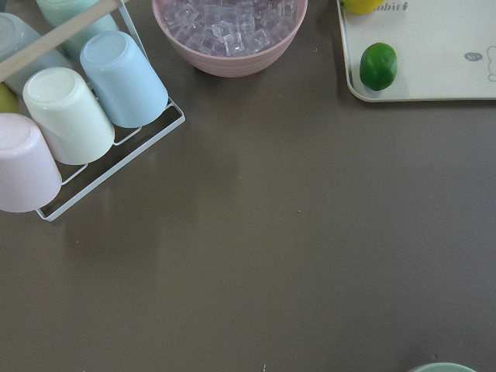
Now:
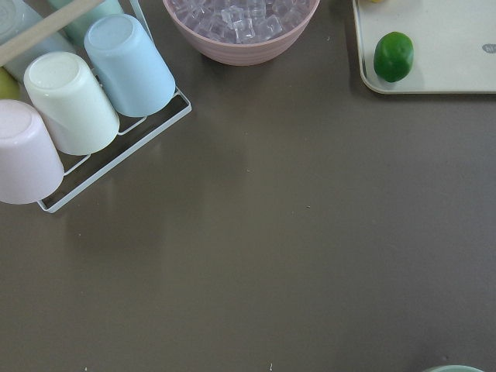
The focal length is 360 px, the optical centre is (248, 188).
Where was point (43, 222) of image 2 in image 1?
[41, 230]
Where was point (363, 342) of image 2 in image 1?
[354, 343]
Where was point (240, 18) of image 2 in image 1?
[230, 32]
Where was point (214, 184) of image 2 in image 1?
[207, 191]
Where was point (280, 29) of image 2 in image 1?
[268, 42]
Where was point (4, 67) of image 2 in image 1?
[4, 82]
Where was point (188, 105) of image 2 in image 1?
[182, 115]
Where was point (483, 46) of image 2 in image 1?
[465, 55]
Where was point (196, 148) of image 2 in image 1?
[189, 157]
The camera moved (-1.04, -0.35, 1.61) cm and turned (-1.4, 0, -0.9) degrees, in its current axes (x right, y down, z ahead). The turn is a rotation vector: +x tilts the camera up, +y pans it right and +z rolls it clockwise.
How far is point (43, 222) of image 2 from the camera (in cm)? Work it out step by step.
Same point in image 1: (41, 230)
Lens distortion: small
Without the rotation = (41, 230) rotated by (1.4, 0, 0.9) degrees = (41, 218)
Disparity in y = 218 - 222 = -4 px, too small to triangulate
Depth ≈ 44.9 cm
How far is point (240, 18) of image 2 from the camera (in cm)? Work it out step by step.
Same point in image 1: (230, 32)
Lens distortion: small
Without the rotation = (230, 32) rotated by (1.4, 0, 0.9) degrees = (232, 21)
Disparity in x = 232 - 240 = -8 px, too small to triangulate
Depth ≈ 45.6 cm
